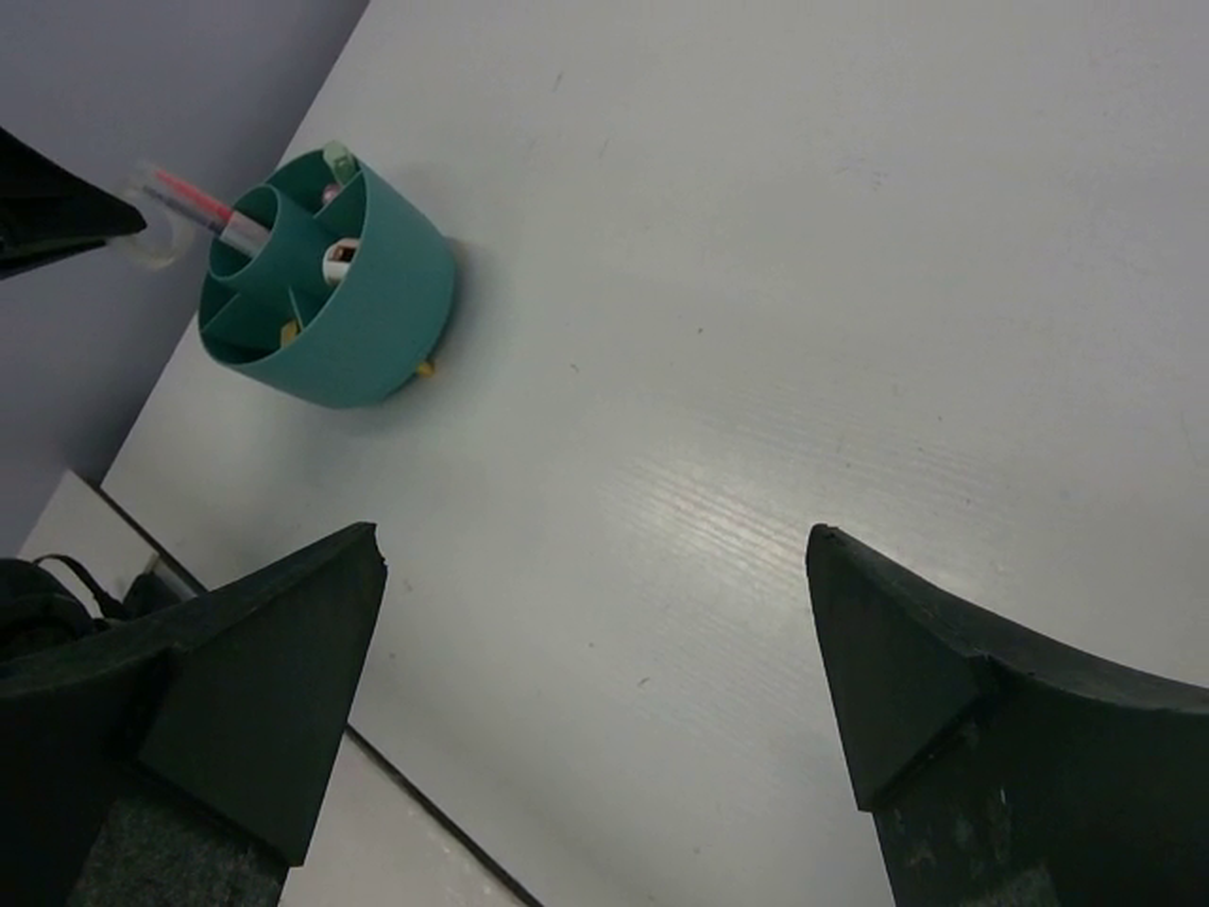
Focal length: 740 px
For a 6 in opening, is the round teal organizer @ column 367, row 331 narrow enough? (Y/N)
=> Y
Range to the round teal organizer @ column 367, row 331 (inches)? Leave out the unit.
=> 16.7
